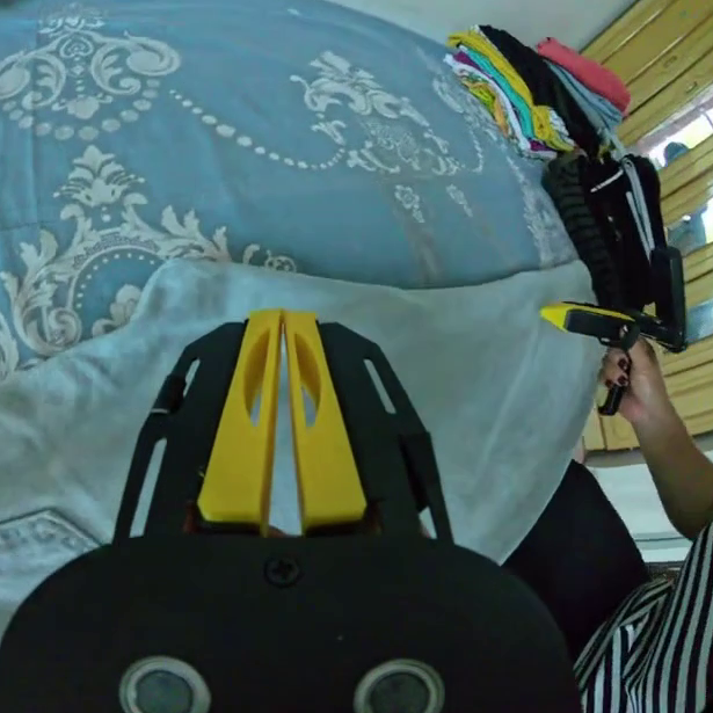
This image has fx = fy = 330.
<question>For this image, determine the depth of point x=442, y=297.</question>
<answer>~364 mm</answer>
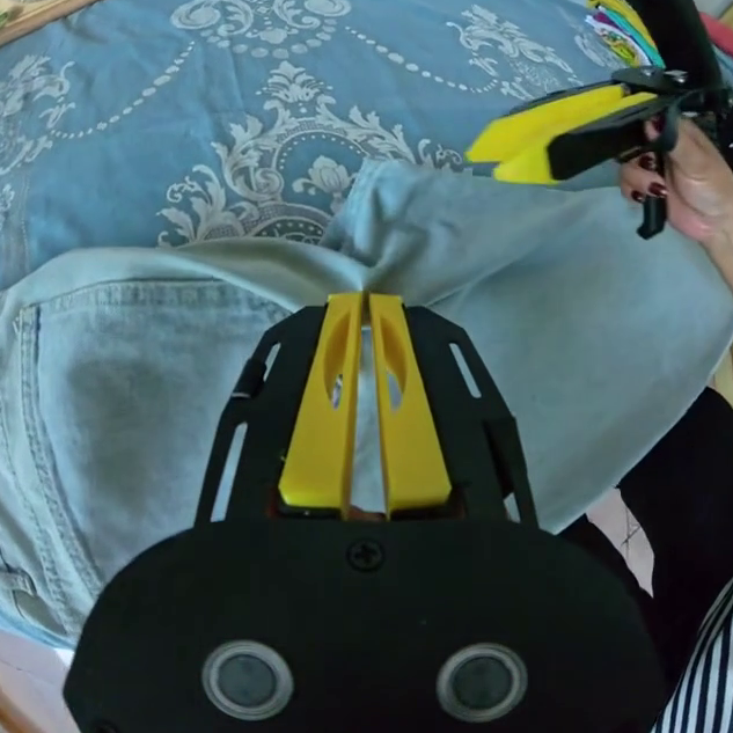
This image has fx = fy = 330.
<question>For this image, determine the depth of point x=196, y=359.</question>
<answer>~233 mm</answer>
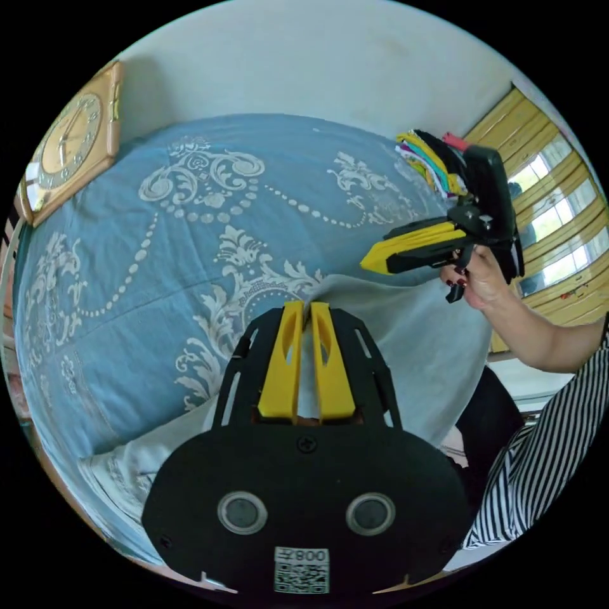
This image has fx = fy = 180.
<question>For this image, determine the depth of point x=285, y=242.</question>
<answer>~280 mm</answer>
